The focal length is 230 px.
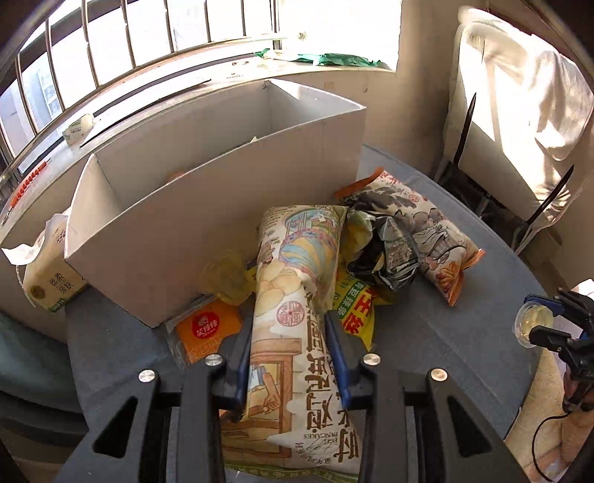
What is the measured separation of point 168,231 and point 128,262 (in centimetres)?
3.6

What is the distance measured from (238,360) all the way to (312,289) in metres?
0.047

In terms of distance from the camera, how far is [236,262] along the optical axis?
0.195m

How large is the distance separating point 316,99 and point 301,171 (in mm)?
132

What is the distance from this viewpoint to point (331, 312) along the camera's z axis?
0.108 meters

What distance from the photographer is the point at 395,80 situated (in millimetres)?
459

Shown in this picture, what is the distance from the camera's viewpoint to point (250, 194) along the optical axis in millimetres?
164

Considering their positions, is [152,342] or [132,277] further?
[152,342]

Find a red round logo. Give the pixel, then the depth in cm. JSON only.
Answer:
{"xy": [208, 327], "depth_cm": 17.0}

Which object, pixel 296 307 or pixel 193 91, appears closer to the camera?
pixel 296 307

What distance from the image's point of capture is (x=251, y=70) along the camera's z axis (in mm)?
372

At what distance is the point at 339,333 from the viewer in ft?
0.305

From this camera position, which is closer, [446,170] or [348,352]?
[348,352]

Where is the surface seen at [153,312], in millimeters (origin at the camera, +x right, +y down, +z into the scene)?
(-122, 48, 169)

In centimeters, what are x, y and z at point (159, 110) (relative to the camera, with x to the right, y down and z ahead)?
(-20.1, -22.2, 24.8)

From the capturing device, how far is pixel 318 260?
118 millimetres

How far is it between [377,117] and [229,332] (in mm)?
661

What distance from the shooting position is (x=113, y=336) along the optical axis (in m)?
0.176

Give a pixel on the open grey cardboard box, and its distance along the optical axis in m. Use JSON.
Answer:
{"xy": [223, 208], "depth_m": 0.156}
